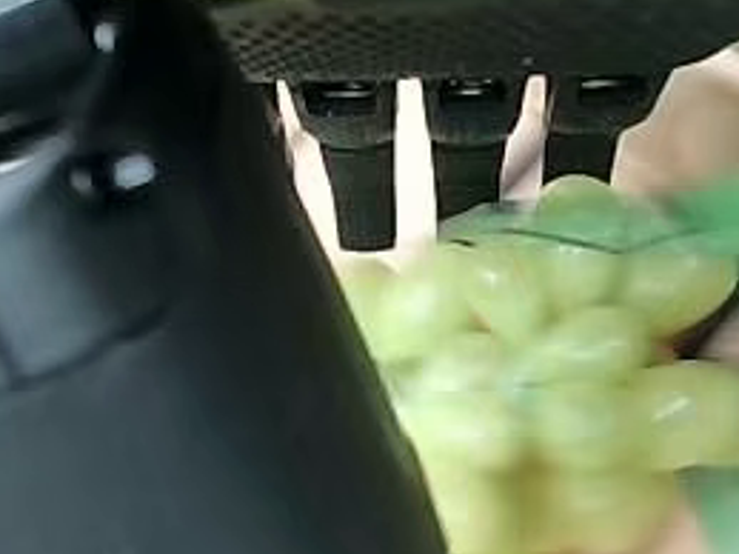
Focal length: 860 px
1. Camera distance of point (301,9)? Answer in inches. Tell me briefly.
Depth: 2.9 in.
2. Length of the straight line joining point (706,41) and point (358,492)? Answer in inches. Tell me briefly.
Best guess: 2.0 in.
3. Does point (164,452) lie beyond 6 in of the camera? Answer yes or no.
No.
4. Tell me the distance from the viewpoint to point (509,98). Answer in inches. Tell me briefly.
5.3 in from the camera.
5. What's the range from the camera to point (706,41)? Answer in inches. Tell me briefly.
Roughly 3.1 in from the viewpoint.
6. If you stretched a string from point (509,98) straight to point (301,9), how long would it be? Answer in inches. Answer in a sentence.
It's about 2.6 in.
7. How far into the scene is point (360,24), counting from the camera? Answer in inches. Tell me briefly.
Maybe 3.1 in.
